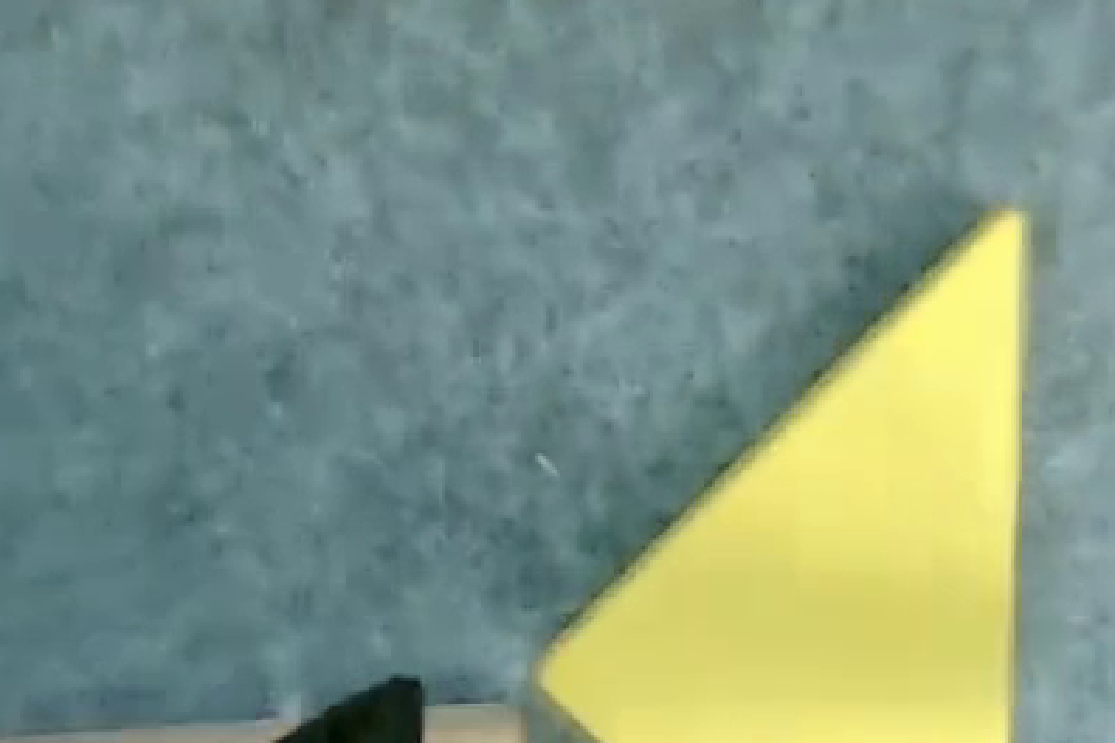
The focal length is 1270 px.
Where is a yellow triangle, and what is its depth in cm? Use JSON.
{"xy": [848, 623], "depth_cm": 14.1}
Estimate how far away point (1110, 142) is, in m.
0.134
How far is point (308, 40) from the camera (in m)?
0.141
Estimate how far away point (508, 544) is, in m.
0.148
